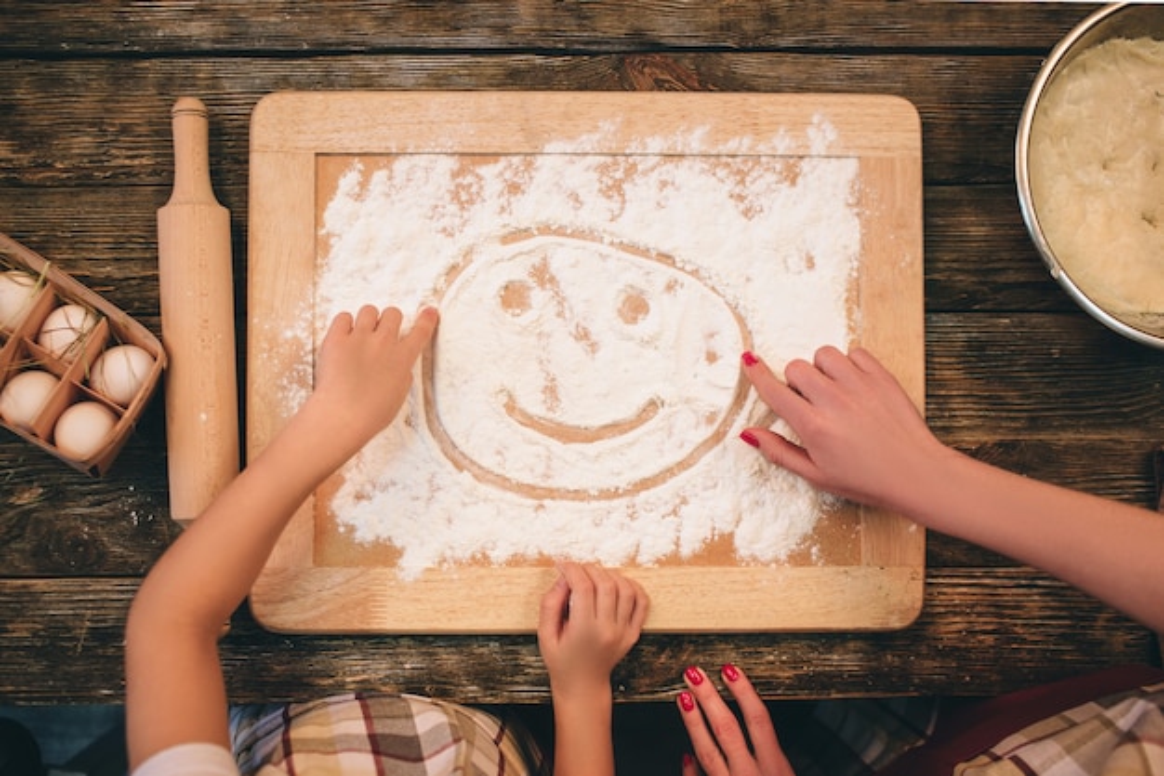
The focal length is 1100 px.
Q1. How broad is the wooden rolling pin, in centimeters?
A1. roughly 5.3 centimetres

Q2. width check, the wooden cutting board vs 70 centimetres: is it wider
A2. no

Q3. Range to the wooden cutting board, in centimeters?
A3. roughly 85.7 centimetres

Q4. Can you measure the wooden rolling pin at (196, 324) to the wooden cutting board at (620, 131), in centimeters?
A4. roughly 35.3 centimetres

